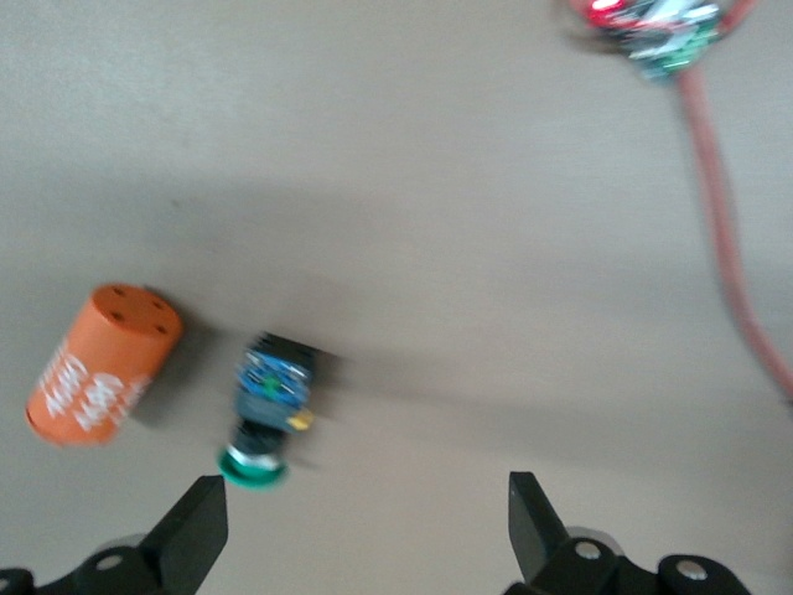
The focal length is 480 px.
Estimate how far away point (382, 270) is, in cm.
25.8
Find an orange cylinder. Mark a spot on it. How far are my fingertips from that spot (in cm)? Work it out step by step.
Where the fingertips would meet: pixel (370, 484), depth: about 16.4 cm
Orange cylinder: pixel (119, 341), depth: about 23.2 cm
Ahead = object depth - fingertip depth = 23.2 - 16.4 = 6.8 cm
Right of the fingertips: about -12.6 cm
Down from the fingertips: about -4.3 cm
Straight-line distance = sqrt(ahead^2 + right^2 + down^2) = sqrt(6.8^2 + (-12.6)^2 + (-4.3)^2) = 14.9 cm
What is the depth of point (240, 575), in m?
0.316
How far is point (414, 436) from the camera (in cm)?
28.3
